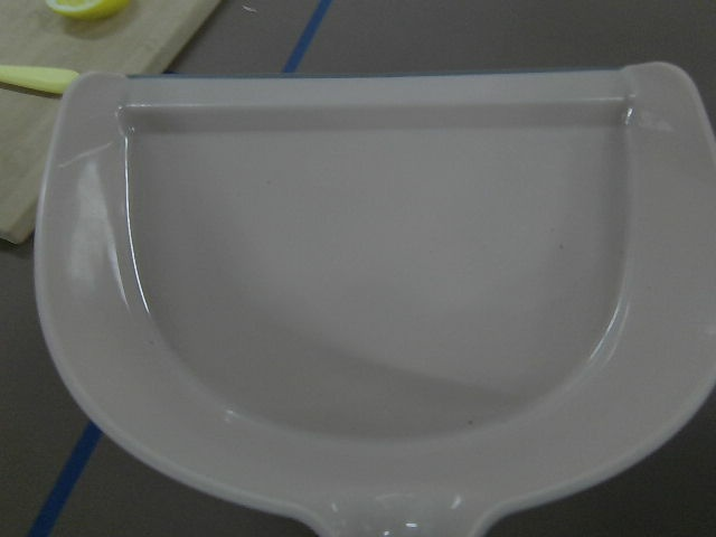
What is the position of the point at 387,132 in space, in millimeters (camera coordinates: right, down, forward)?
(13, -60, 225)

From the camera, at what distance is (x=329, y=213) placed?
0.22 meters

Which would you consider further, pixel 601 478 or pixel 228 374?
pixel 228 374

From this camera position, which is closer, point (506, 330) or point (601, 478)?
point (601, 478)

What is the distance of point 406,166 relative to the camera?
0.22m

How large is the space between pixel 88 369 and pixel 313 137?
12.7 cm

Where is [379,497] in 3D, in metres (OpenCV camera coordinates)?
(0.007, 0.073, 0.169)

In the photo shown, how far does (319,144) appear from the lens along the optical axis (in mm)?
224

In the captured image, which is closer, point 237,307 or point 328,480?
point 328,480

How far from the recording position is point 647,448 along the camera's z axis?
0.17 meters

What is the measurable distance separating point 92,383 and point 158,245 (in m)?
0.06

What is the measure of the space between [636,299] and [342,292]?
0.374 feet

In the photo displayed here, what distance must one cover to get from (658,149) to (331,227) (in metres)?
0.14

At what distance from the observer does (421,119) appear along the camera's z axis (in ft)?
0.73

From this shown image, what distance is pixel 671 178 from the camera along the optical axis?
0.691 ft

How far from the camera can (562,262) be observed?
8.21 inches

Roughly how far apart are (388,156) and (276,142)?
0.160 ft

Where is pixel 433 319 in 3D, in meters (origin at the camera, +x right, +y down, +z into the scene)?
(0.029, 0.019, 0.202)

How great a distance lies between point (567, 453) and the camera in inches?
6.91

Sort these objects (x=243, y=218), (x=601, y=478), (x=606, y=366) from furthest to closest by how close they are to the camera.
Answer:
(x=243, y=218), (x=606, y=366), (x=601, y=478)

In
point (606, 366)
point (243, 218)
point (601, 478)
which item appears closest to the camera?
point (601, 478)

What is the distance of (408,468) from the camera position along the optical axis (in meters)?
0.18

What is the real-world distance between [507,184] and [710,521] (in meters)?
0.20
